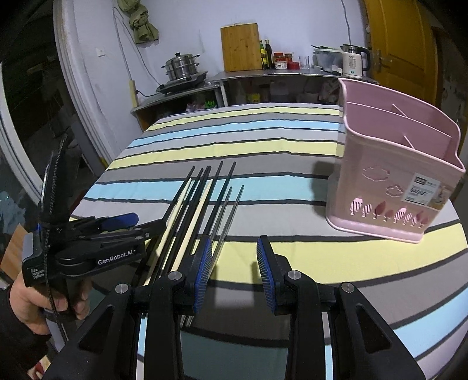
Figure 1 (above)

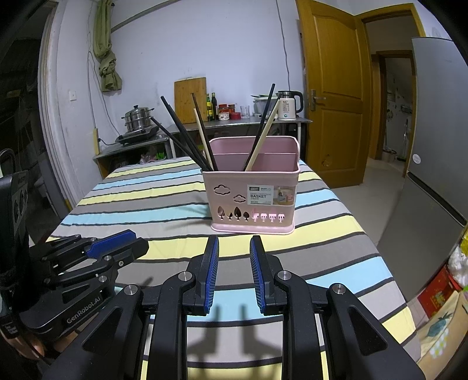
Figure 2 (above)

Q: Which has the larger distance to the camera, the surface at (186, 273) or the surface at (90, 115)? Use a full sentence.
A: Given the surface at (186, 273) and the surface at (90, 115), the farther one from the lens is the surface at (90, 115).
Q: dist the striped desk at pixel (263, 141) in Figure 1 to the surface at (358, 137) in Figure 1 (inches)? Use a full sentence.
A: Measured in 3D, the distance from the striped desk at pixel (263, 141) in Figure 1 to the surface at (358, 137) in Figure 1 is 9.0 inches.
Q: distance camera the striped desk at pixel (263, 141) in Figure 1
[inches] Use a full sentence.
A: The camera sees the striped desk at pixel (263, 141) in Figure 1 at a depth of 12.7 inches.
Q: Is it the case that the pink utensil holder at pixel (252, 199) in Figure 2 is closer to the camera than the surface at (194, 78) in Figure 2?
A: yep
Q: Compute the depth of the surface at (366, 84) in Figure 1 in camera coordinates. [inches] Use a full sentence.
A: The z-distance from the camera to the surface at (366, 84) in Figure 1 is 5.0 inches.
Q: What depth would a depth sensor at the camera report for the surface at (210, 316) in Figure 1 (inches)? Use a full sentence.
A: From the lens, the surface at (210, 316) in Figure 1 is about 5.3 inches away.
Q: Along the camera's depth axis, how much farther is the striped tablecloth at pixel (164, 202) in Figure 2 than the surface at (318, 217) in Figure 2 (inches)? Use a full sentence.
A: The difference in camera distance, the striped tablecloth at pixel (164, 202) in Figure 2 minus the surface at (318, 217) in Figure 2, is 4.0 inches.
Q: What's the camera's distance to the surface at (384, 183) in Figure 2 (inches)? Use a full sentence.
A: From the lens, the surface at (384, 183) in Figure 2 is about 67.2 inches away.
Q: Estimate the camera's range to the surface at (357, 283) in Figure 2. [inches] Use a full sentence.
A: The surface at (357, 283) in Figure 2 is at a depth of 7.0 inches.
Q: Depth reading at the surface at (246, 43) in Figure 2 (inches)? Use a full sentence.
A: The camera depth at the surface at (246, 43) in Figure 2 is 49.5 inches.
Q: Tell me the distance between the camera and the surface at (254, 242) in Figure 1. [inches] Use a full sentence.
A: The distance from the camera to the surface at (254, 242) in Figure 1 is 7.1 inches.
